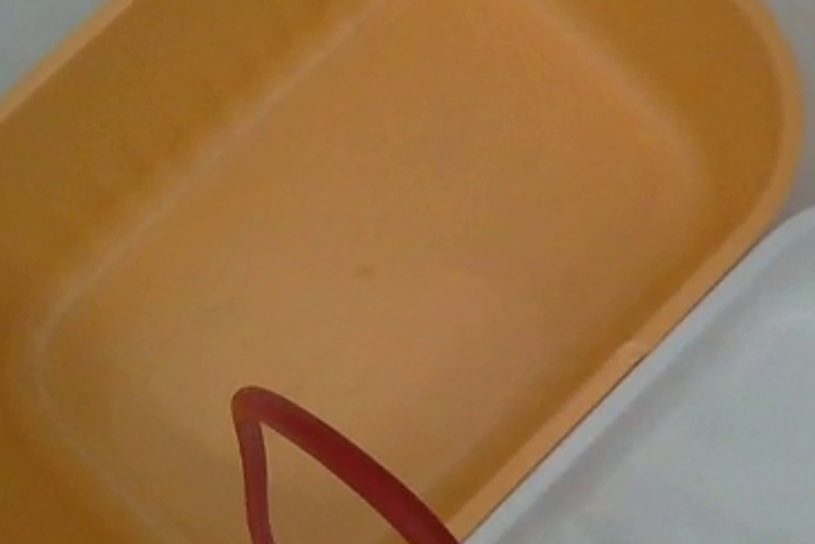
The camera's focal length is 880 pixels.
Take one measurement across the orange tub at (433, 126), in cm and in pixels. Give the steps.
Real size ≈ 16.2 cm
Edges: (97, 16), (535, 461)
Size in the image = √((535 − 97)² + (461 − 16)²) = 624 px
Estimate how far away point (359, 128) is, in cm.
28.8
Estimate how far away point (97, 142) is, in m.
0.253
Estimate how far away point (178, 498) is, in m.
0.275
